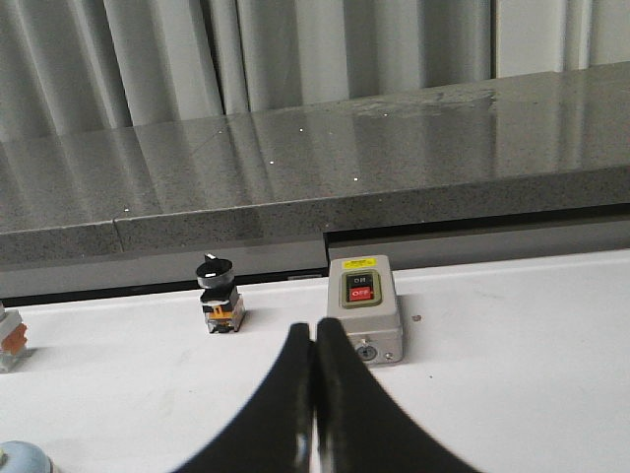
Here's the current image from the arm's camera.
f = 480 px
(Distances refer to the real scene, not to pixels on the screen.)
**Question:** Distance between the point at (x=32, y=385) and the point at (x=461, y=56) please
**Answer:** 982 mm

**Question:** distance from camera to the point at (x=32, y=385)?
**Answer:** 436 mm

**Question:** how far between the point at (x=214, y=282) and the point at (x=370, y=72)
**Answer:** 790 mm

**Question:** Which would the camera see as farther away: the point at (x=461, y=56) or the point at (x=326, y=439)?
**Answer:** the point at (x=461, y=56)

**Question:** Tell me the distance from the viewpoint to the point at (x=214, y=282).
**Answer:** 446 mm

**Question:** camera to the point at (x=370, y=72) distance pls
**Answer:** 1093 mm

